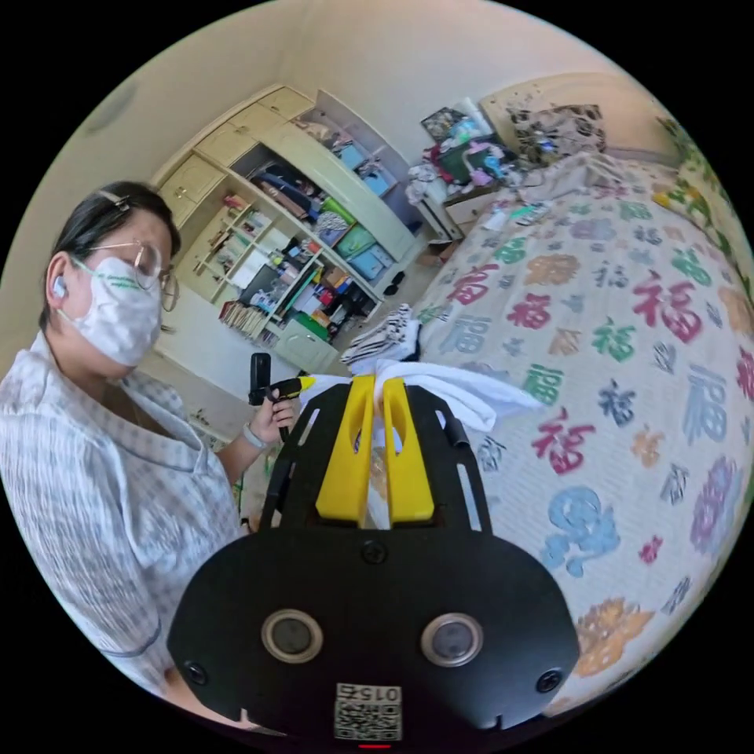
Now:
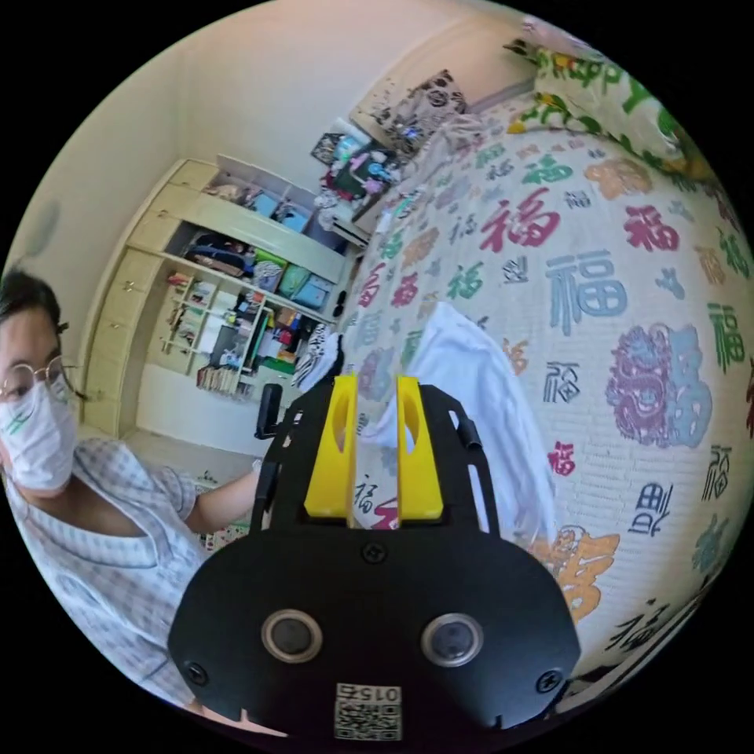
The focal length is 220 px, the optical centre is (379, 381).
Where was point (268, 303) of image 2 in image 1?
[321, 257]
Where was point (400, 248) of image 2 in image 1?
[521, 258]
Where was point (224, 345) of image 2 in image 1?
[260, 285]
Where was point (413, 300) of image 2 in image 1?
[543, 327]
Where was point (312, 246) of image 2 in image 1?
[386, 214]
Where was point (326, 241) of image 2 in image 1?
[402, 214]
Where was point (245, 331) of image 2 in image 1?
[288, 278]
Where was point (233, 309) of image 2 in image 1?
[282, 250]
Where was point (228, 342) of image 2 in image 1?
[266, 284]
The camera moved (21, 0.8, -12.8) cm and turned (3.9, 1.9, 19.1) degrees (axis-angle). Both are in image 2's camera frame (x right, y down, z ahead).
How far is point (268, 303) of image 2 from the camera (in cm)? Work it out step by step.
Same point in image 1: (321, 257)
Lens distortion: too large to triangulate
Depth by eye ≈ 204.5 cm
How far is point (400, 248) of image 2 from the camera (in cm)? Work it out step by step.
Same point in image 1: (521, 258)
Lens distortion: too large to triangulate
Depth by eye ≈ 72.2 cm
